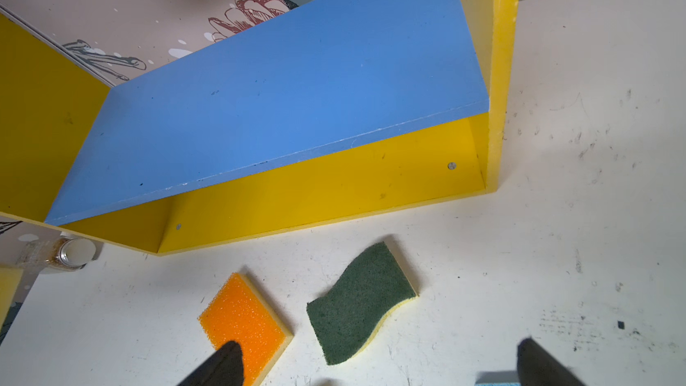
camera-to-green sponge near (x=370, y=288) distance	0.29 metres
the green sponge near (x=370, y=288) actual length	0.11 metres
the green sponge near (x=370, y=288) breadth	0.06 metres
